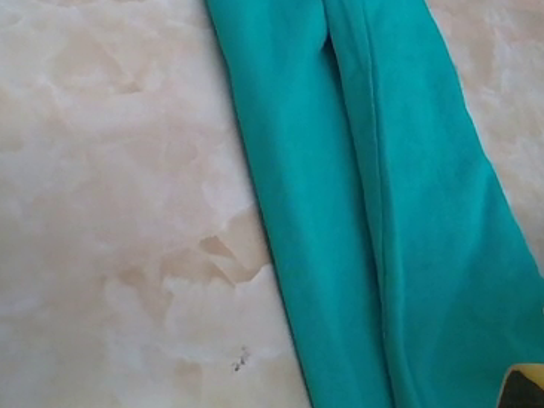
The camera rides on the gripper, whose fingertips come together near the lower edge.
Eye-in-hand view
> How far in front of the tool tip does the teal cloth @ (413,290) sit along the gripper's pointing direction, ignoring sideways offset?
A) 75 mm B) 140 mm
B) 140 mm
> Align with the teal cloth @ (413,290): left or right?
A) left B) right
B) right
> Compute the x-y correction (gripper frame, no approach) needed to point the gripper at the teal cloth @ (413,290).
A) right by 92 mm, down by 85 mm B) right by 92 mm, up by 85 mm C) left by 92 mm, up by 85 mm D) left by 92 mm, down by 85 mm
A) right by 92 mm, down by 85 mm
